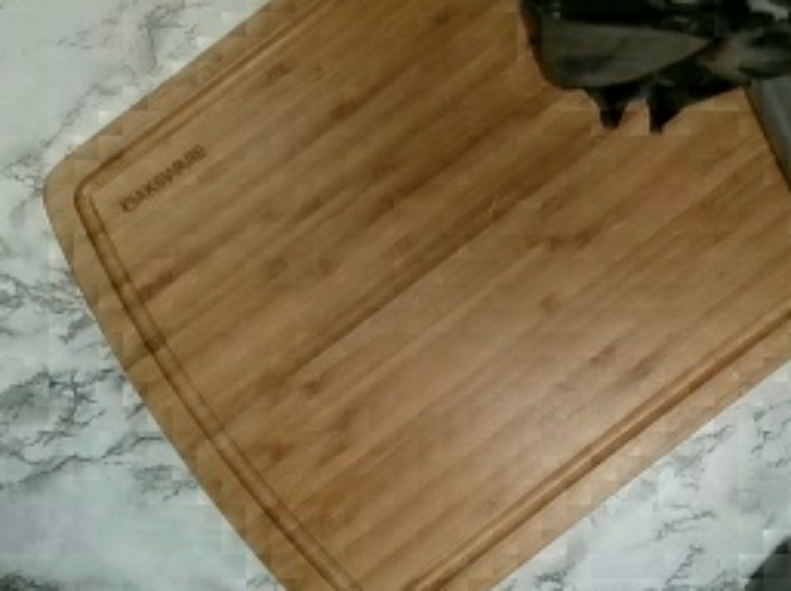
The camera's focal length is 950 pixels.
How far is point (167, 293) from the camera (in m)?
0.47
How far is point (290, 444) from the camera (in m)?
0.46
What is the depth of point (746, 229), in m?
0.45
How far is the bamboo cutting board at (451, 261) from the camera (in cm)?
46.4
